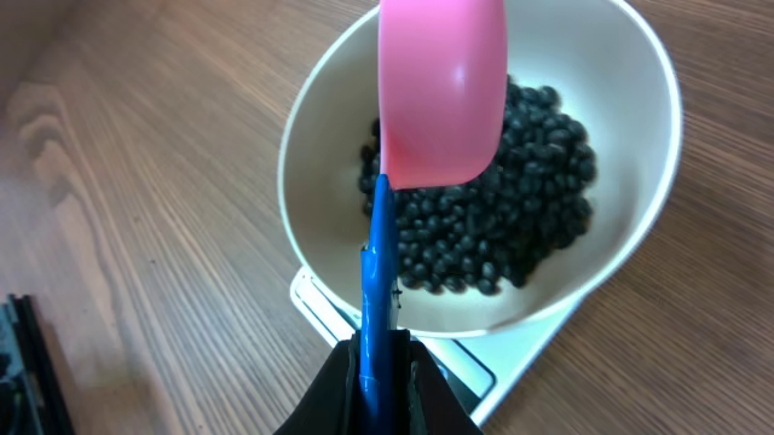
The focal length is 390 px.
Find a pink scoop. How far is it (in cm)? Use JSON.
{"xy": [442, 35], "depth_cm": 10.6}
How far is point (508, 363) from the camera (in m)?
0.20
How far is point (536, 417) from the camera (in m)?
0.21
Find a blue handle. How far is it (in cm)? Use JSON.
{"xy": [380, 253], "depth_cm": 8.9}
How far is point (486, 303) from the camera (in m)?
0.19
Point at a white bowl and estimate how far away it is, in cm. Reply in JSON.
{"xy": [587, 50], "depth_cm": 17.3}
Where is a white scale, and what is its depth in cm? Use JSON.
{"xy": [485, 361], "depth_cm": 20.8}
